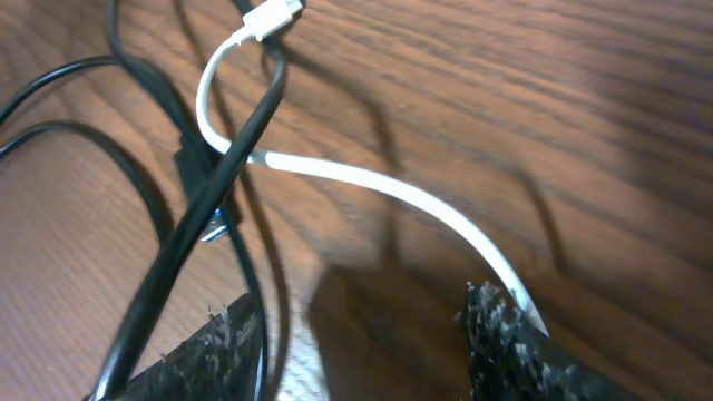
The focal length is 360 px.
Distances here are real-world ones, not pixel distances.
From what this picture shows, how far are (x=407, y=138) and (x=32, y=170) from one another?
0.615ft

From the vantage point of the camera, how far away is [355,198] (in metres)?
0.118

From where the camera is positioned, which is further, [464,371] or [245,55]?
[245,55]

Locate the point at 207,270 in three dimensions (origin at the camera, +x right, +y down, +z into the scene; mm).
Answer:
(-52, 26, 130)

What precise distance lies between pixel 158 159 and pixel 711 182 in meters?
0.182

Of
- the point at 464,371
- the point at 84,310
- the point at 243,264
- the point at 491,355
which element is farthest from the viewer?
the point at 84,310

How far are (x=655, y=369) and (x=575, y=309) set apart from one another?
0.064 ft

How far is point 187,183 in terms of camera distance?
13.9 cm

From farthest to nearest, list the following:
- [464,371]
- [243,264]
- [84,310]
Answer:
[84,310]
[243,264]
[464,371]

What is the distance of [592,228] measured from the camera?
94mm

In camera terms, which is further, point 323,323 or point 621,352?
point 323,323

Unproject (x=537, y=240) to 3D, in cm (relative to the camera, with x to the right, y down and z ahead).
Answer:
(5.0, 1.1, 9.8)

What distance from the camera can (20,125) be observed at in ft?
0.629

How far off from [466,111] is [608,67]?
0.133 ft

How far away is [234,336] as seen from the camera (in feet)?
0.238

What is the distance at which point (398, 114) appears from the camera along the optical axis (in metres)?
0.121

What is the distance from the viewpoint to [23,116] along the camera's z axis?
0.192 meters

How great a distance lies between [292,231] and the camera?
0.123 meters

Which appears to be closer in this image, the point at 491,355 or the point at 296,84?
the point at 491,355

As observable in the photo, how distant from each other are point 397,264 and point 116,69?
0.168 m

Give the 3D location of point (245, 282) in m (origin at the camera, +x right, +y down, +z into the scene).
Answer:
(-0.037, 0.029, 0.123)

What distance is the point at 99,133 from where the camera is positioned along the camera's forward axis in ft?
0.553

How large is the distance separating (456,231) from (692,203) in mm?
57
